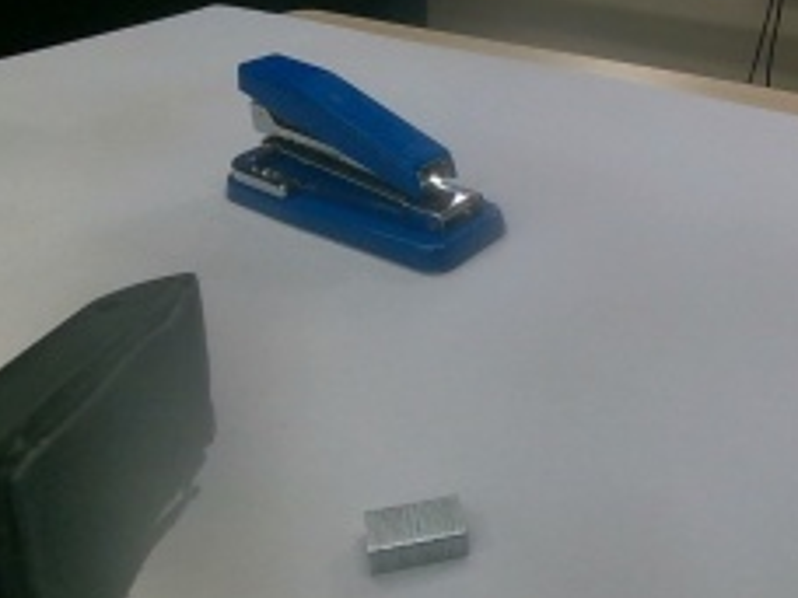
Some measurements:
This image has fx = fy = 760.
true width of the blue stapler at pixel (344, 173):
2.3 inches.
